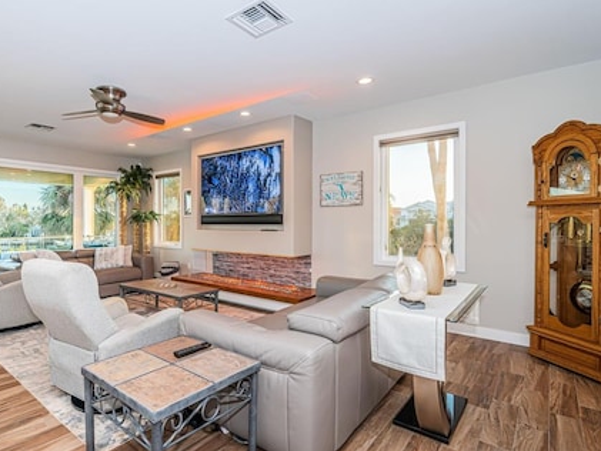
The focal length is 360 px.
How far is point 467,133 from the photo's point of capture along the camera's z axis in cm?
436

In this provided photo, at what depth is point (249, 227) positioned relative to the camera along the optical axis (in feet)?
17.3

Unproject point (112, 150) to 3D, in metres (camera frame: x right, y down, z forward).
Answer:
(-3.83, -1.51, 6.71)

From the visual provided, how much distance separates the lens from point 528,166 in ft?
13.4

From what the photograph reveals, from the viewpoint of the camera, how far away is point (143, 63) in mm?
3143

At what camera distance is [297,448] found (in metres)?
1.73

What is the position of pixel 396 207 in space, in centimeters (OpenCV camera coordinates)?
(115, -21, 486)

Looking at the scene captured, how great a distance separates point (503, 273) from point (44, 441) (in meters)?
4.33

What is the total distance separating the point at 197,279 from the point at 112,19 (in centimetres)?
390

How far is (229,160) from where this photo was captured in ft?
17.8

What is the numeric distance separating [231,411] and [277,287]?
3.54 m

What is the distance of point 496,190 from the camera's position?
422cm

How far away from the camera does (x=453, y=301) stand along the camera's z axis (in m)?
2.39

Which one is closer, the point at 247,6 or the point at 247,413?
the point at 247,413

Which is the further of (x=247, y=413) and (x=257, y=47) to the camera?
(x=257, y=47)

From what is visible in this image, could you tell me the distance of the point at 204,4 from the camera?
2375 millimetres

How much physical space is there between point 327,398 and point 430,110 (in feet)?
12.3

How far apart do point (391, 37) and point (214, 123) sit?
2.74m

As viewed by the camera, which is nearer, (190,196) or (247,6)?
(247,6)

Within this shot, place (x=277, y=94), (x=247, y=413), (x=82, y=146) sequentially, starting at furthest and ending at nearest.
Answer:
(x=82, y=146) > (x=277, y=94) > (x=247, y=413)

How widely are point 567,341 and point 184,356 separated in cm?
333

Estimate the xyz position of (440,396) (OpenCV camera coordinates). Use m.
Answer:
(0.80, 1.03, 2.27)

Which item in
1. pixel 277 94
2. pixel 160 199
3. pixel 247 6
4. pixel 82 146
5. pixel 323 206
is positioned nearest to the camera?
pixel 247 6
